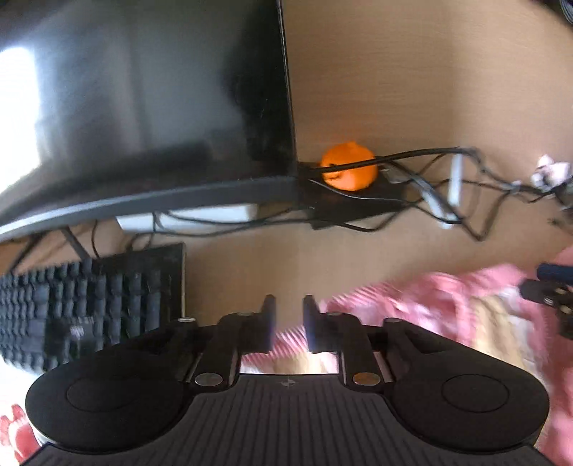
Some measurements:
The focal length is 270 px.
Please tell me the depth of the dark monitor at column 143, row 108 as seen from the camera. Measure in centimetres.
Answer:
13.7 cm
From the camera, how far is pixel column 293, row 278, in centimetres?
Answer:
23.3 cm
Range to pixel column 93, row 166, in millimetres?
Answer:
161 mm
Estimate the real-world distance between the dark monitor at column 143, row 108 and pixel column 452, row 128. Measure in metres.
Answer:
0.313 m
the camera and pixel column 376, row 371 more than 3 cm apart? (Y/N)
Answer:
Y
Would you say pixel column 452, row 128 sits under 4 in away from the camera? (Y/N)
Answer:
N
